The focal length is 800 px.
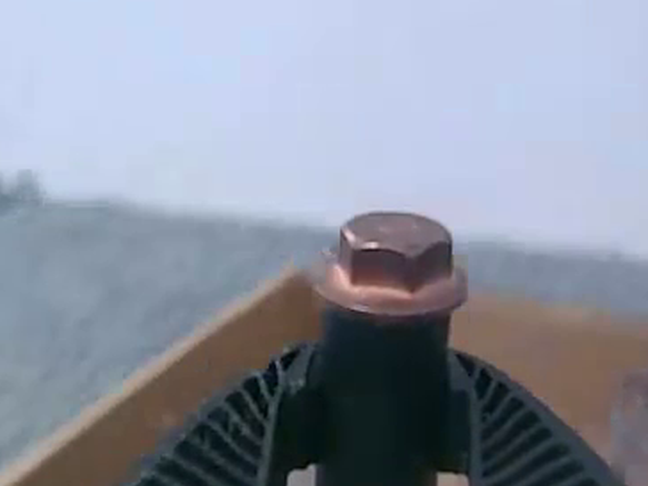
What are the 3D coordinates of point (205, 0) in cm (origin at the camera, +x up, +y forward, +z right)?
(13.1, 43.8, -6.3)

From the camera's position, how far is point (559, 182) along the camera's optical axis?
0.408 metres

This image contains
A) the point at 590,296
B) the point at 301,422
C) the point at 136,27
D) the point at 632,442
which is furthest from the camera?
the point at 136,27

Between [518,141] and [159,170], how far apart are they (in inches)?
8.31

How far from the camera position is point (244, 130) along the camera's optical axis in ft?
1.502

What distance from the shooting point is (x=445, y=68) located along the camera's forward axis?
408mm

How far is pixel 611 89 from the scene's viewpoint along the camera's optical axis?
1.258 ft

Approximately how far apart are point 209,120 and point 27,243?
114 mm

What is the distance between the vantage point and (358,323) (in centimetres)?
10.6

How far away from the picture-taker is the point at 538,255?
409 mm

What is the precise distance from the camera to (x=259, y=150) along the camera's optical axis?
1.506 ft

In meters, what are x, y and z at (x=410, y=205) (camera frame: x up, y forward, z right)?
(0.021, 0.441, 0.047)

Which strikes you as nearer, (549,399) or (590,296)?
(549,399)

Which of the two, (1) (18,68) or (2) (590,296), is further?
(1) (18,68)

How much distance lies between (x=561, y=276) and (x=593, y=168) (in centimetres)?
6.1

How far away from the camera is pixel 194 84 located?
0.458 m

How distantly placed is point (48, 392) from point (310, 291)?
0.341 feet

